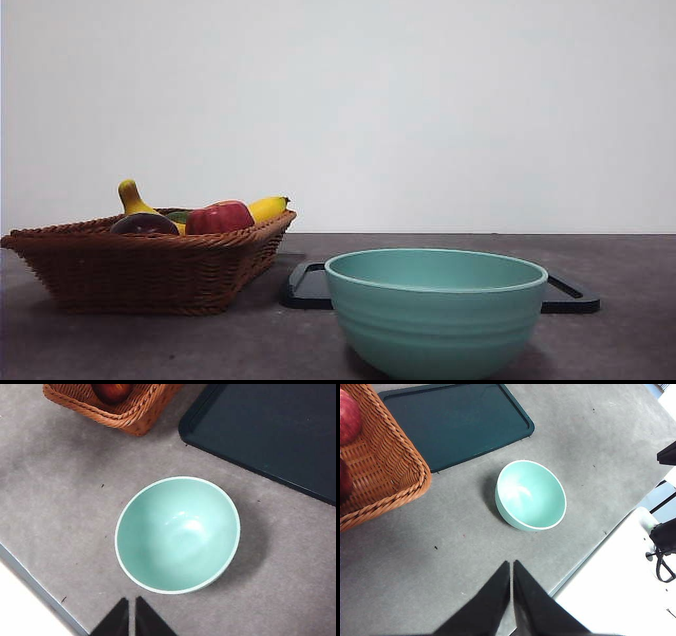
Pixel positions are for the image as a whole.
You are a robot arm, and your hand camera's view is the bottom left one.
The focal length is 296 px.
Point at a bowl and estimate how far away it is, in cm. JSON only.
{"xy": [178, 534], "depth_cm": 33.5}
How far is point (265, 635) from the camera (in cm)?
27.1
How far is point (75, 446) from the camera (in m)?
0.453
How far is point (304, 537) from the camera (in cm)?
29.0
